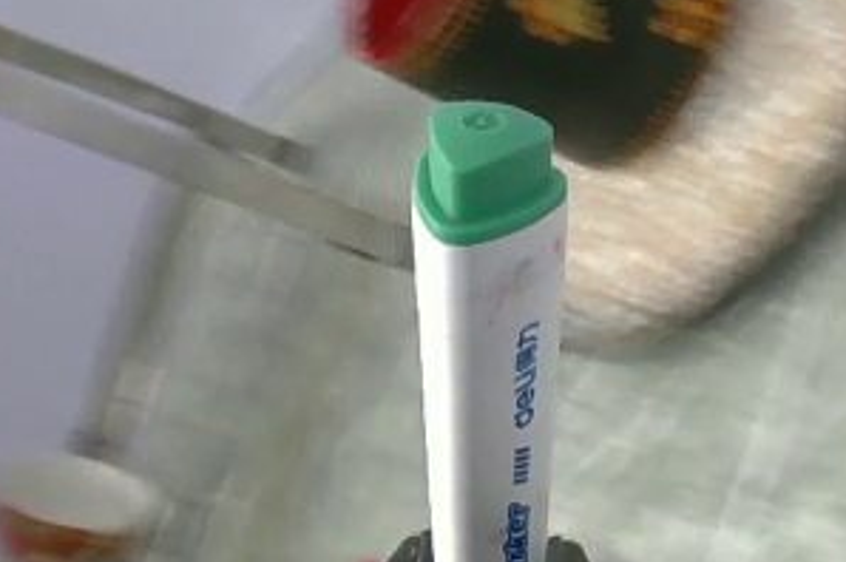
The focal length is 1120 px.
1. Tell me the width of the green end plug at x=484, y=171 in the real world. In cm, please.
1.2
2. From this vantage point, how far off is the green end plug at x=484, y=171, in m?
0.089
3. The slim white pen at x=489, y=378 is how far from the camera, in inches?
4.0
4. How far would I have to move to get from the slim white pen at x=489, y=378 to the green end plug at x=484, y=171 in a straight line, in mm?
21
